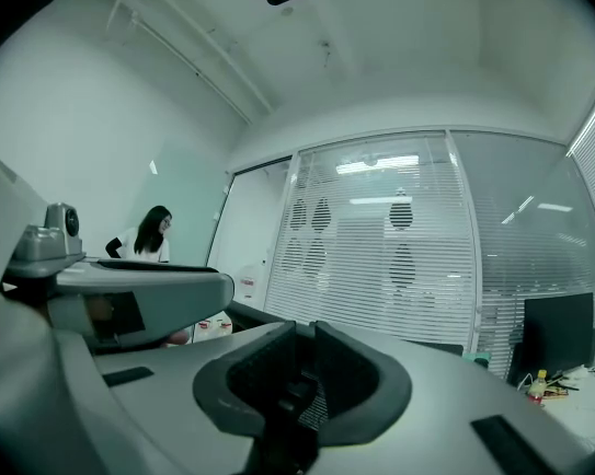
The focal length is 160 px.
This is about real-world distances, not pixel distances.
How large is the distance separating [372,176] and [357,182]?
0.106m

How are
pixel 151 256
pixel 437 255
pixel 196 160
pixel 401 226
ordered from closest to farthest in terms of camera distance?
pixel 437 255
pixel 401 226
pixel 151 256
pixel 196 160

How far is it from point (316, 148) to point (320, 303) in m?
1.260

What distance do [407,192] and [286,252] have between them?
0.922 metres

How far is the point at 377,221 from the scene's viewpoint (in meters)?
0.955

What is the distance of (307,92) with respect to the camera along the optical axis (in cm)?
173.1

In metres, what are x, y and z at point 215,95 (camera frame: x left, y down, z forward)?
(1.174, -2.006, 1.797)

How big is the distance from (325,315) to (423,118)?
5.187 ft

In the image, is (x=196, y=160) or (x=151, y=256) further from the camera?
(x=196, y=160)

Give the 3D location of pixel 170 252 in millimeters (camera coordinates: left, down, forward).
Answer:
(1308, 147, 1472)

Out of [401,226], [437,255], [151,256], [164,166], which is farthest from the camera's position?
[164,166]

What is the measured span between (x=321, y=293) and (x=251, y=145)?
1.956m

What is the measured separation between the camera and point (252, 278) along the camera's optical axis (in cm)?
147.4

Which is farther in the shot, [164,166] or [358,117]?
[164,166]

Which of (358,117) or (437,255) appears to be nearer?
(437,255)

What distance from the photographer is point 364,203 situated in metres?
1.032

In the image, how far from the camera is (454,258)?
0.665 meters

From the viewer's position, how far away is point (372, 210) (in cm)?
99.1

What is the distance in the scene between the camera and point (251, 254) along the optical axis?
1.570m

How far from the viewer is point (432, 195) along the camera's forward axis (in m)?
0.807

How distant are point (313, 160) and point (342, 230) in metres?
0.717

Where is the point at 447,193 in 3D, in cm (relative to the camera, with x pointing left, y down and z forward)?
(-88.6, -26.9, 75.7)

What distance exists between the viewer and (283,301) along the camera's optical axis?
43.63 inches
